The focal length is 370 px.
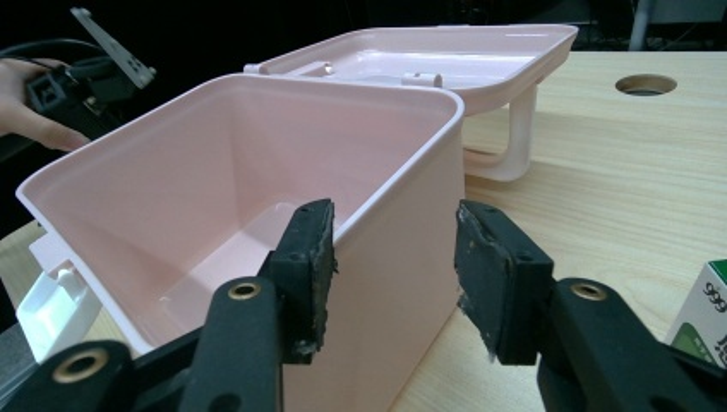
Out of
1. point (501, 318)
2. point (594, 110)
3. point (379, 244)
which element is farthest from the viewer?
point (594, 110)

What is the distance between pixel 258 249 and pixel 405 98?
0.185 metres

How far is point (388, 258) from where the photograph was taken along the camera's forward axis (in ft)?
0.474

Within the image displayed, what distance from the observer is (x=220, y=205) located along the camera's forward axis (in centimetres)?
31.6

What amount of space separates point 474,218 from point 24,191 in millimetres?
245

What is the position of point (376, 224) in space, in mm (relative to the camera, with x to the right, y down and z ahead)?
(5, 6, 130)

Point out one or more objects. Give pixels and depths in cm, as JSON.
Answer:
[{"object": "pink wall", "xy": [258, 155], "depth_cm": 31.8}]

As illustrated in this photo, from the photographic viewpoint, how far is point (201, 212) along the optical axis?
0.997ft

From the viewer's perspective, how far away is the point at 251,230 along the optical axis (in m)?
0.331

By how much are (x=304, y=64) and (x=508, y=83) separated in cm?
21.6

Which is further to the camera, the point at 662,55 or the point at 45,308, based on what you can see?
the point at 662,55

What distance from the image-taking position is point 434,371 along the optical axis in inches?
8.02

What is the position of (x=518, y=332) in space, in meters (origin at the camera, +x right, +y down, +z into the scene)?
(0.031, 0.025, 0.074)

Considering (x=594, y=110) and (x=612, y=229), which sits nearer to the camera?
(x=612, y=229)

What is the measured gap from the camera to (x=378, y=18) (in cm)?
157.8

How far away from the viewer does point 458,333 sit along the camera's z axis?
21.7 cm

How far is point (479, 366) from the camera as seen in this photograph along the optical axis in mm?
200

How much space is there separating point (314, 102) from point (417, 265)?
0.429ft
